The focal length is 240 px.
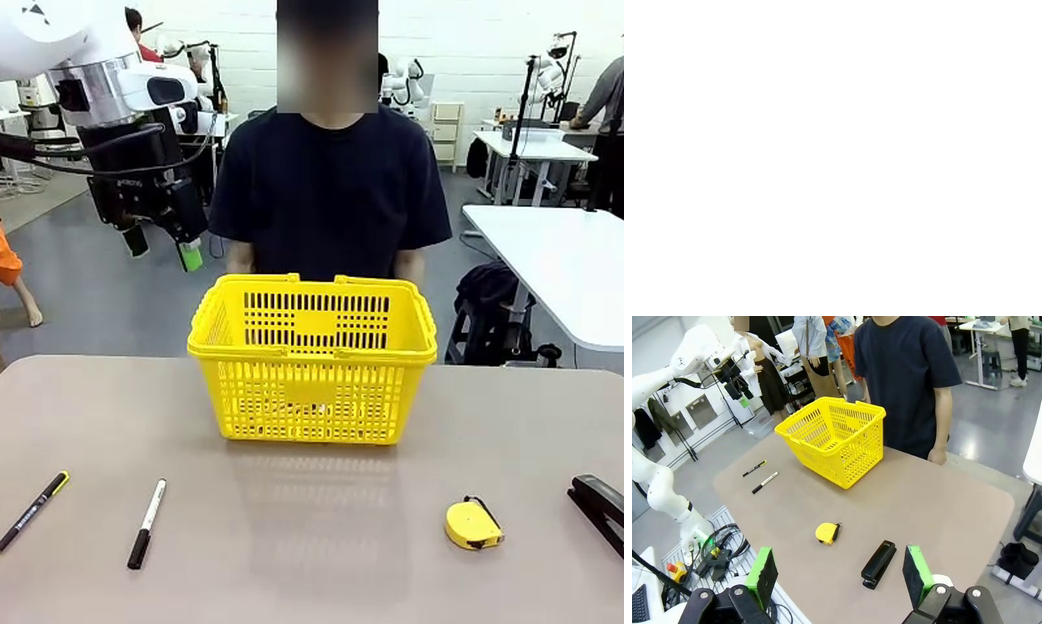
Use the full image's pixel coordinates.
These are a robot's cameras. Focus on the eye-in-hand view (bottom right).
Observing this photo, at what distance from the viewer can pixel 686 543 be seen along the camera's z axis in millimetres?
916

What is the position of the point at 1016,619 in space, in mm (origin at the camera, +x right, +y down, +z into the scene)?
(1034, 850, 887)

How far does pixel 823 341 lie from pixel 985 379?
2.559m

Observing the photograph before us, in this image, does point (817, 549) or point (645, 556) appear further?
point (645, 556)

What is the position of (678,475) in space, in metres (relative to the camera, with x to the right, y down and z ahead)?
(-2.814, 0.084, 3.617)

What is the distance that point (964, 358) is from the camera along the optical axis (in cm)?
379.1

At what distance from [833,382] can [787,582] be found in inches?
83.04

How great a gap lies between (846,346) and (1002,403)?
6.991 feet

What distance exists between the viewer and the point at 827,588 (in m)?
0.539

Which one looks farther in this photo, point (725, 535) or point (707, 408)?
point (707, 408)

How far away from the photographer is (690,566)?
0.849 meters

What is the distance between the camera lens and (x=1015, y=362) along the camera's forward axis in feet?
10.142

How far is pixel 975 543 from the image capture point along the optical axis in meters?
0.501

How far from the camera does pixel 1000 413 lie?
2.321 meters

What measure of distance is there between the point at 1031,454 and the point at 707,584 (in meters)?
1.334

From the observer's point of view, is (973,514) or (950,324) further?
(950,324)

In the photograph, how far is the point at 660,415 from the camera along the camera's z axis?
10.998ft

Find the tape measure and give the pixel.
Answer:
(827,533)
